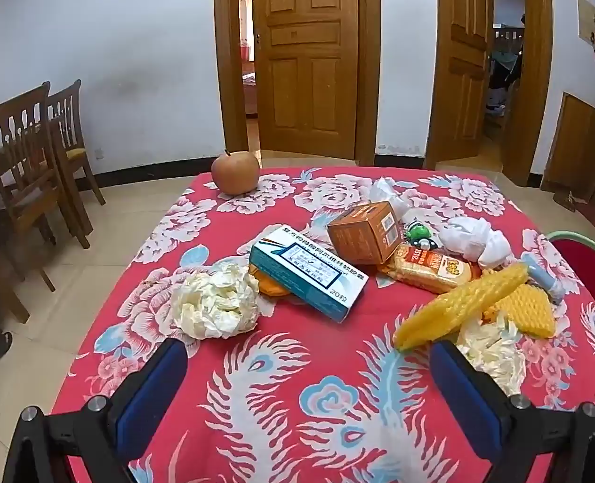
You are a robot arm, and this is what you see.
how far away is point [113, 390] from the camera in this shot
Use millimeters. 168 mm
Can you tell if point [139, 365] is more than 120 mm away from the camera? yes
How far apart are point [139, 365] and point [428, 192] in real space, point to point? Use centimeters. 44 cm
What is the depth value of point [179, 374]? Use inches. 4 in
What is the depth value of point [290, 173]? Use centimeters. 48 cm
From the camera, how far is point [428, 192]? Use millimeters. 415 mm
